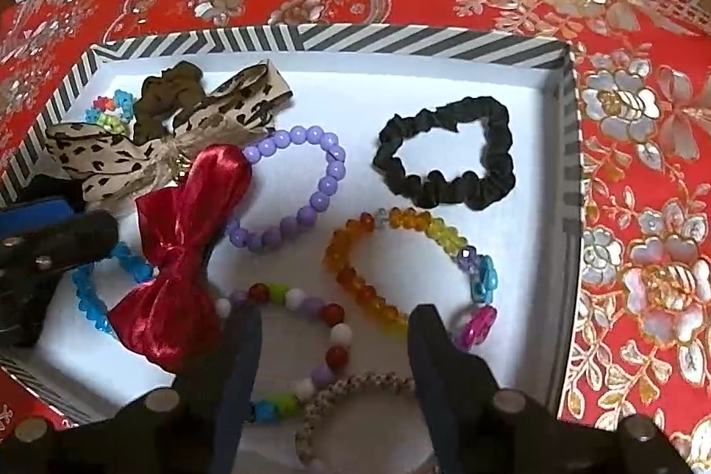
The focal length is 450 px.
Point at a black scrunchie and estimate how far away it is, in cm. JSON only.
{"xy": [479, 191], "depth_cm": 19.4}
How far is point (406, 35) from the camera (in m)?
0.22
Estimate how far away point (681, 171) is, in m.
0.18
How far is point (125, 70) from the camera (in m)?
0.32
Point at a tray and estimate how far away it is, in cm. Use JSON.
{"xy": [351, 75], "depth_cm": 25.6}
